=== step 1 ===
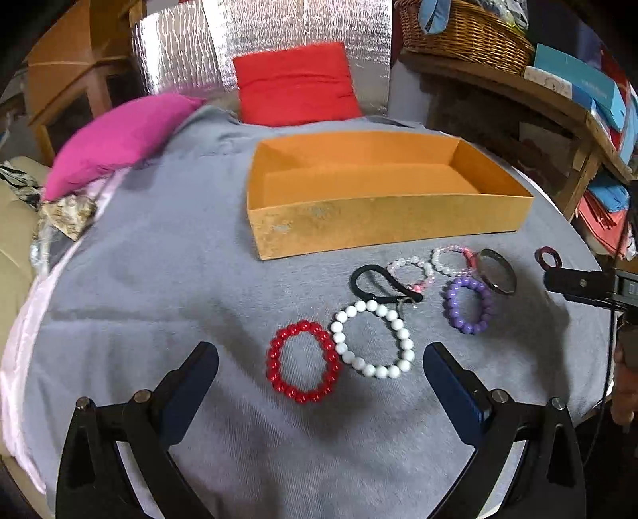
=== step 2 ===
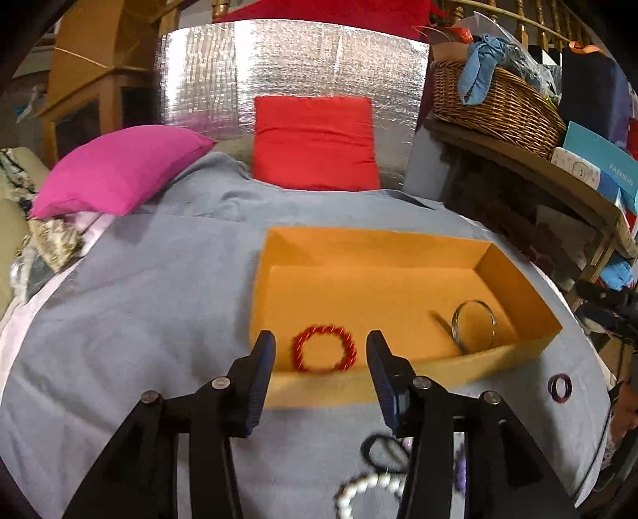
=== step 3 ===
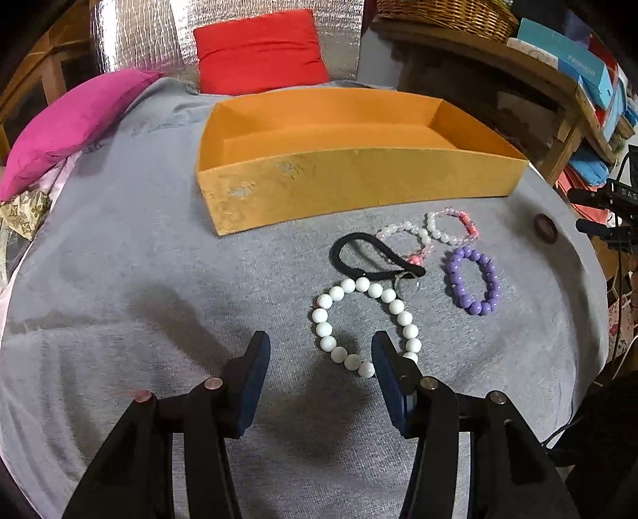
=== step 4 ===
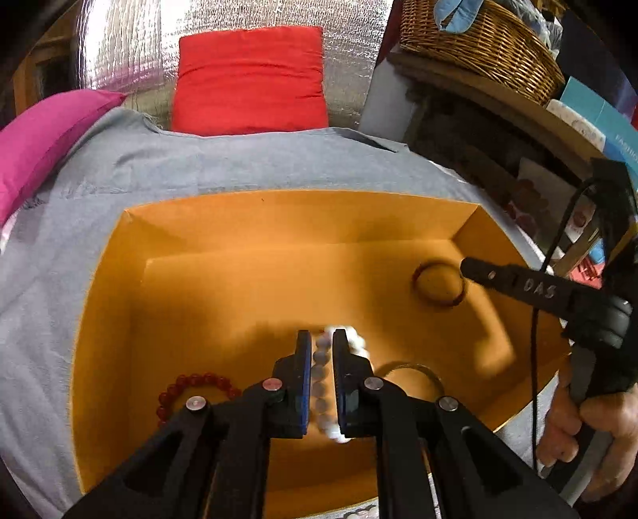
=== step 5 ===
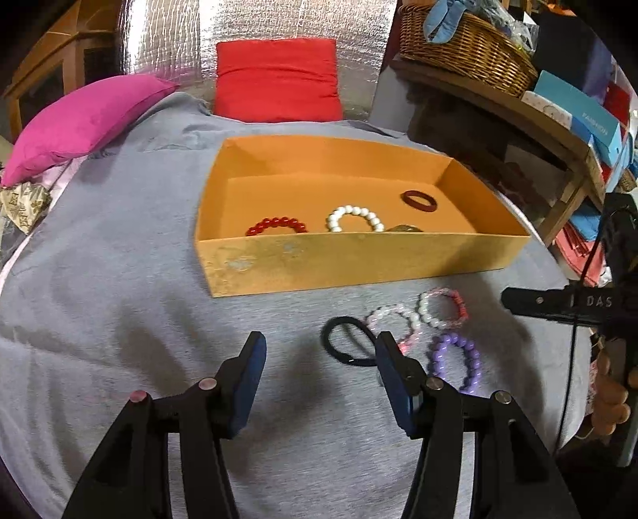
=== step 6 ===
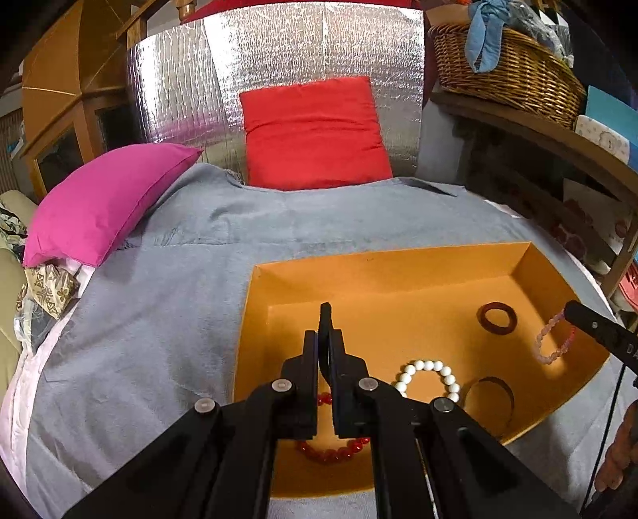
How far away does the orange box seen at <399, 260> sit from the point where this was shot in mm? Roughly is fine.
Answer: roughly 244 mm
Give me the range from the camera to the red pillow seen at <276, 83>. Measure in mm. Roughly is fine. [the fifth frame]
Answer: roughly 568 mm
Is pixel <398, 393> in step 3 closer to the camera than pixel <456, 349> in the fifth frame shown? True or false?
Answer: true
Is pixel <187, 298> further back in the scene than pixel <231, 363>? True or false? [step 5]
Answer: true
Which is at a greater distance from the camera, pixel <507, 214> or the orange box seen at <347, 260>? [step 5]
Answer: pixel <507, 214>
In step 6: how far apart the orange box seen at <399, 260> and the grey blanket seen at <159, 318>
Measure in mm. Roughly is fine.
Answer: roughly 302 mm
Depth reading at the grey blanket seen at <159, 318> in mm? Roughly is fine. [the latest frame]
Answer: roughly 268 mm
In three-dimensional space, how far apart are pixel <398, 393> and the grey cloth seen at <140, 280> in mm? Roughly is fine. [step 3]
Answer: roughly 204 mm
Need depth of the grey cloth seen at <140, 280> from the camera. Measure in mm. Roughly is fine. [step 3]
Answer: roughly 167 mm
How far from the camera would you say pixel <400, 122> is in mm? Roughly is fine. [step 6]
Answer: roughly 706 mm
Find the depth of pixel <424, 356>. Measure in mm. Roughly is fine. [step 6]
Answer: roughly 211 mm
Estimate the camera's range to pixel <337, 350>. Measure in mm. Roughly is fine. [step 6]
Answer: roughly 101 mm
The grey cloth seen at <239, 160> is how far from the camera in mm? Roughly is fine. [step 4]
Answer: roughly 333 mm
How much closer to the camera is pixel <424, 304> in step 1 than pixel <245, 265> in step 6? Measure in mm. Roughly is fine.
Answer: 132 mm
